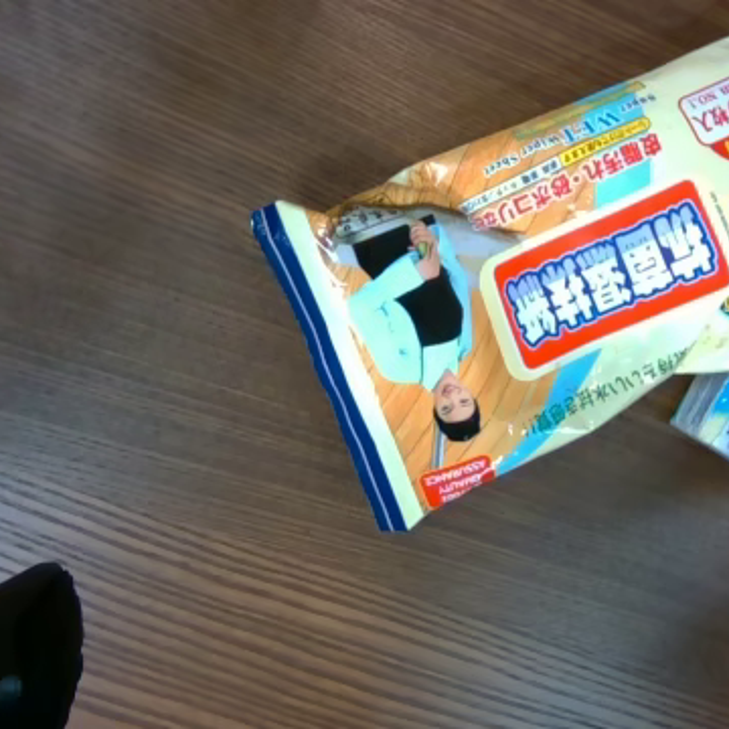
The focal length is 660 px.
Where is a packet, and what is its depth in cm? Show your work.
Position in the image: (616, 250)
Opposite edges: (534, 120), (641, 396)
Apparent size = √((641 − 534)² + (396 − 120)²) = 296 px
Real size ≈ 11.2 cm
Depth = focal length × real size ÷ apparent size = 660 × 11.2 ÷ 296 = 25.0 cm
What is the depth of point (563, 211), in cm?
24.2
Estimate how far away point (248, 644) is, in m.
0.299
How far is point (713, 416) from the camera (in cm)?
27.8
